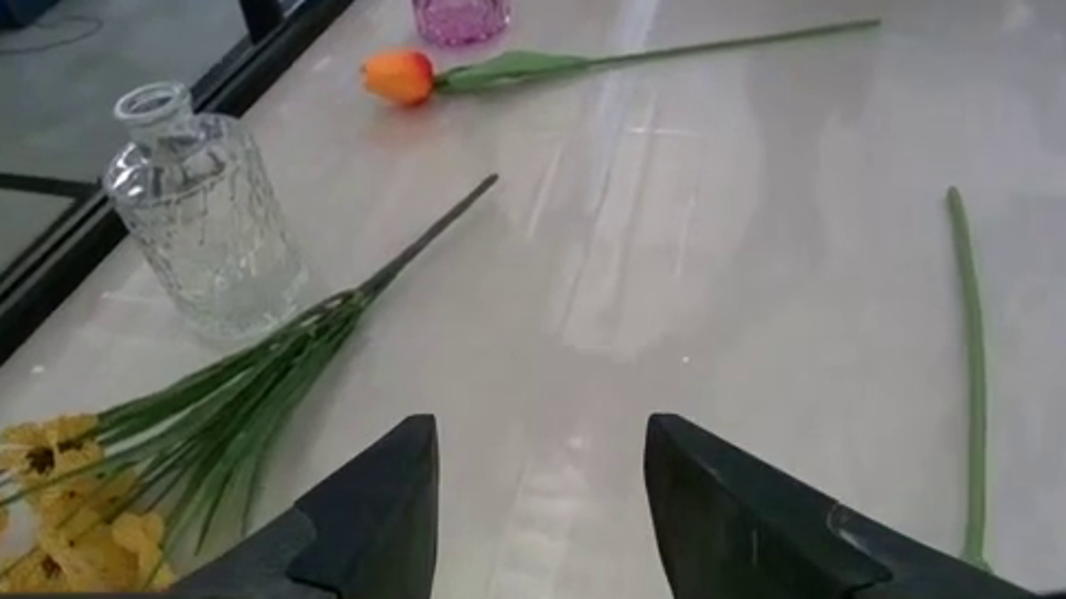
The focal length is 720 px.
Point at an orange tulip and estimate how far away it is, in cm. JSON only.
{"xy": [397, 69], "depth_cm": 43.2}
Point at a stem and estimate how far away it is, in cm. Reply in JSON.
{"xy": [976, 527], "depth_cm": 22.9}
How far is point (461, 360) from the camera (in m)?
0.307
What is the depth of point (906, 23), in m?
0.448
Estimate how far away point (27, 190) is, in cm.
205.8
